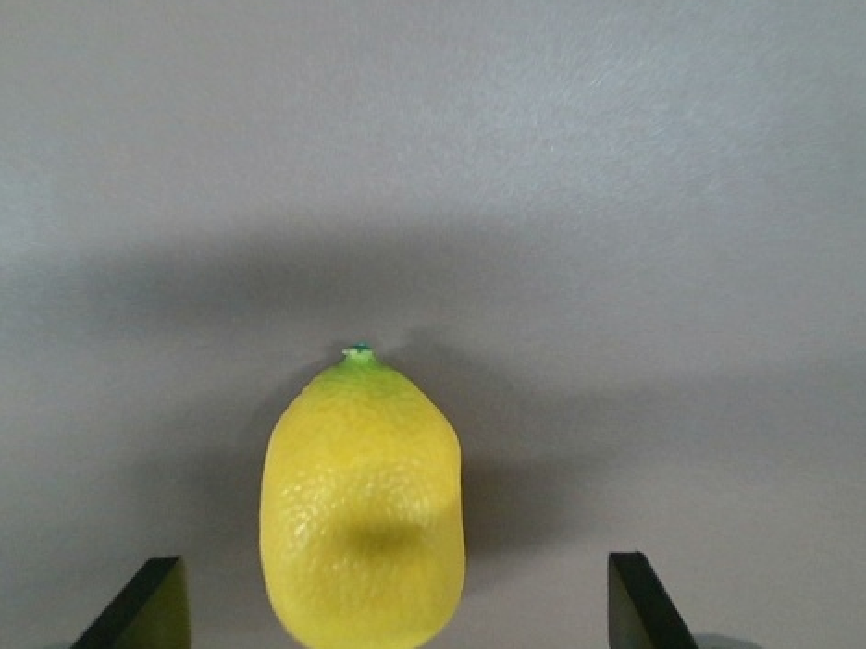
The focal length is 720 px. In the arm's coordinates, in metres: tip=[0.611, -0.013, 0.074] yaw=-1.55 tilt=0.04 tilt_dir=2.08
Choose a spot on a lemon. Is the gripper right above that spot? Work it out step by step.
Lemon: pixel (363, 507)
Going straight down, the gripper lands at: (408, 514)
Offset right in the picture: about -0.012 m
Offset up in the picture: about 0.003 m
Picture right, in the arm's axes = (cos(yaw), sin(yaw)) = (cos(-1.55), sin(-1.55)) = (0.021, -1.000)
Picture up, in the arm's axes = (-sin(yaw), cos(yaw)) = (1.000, 0.021)
Move = offset right * picture right + offset up * picture up = -0.012 * (0.021, -1.000) + 0.003 * (1.000, 0.021) = (0.003, 0.012) m
Target = tip + move = (0.611, -0.013) + (0.003, 0.012) = (0.614, -0.001) m
Length of the move = sqrt(0.003^2 + 0.012^2) = 0.012 m
Lined up (within 0.02 m)? 0.012 < 0.02, so yes
